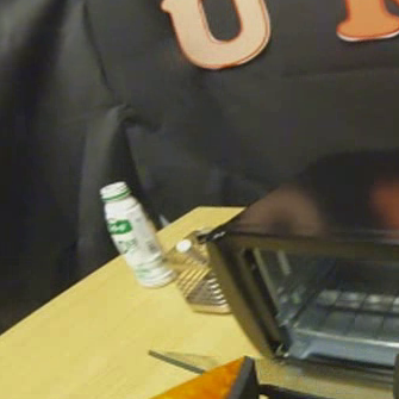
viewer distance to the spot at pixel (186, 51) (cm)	90.5
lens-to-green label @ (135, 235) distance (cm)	62.2
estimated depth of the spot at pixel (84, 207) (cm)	115.4
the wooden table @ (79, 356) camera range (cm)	49.3
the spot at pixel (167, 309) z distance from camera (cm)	56.8
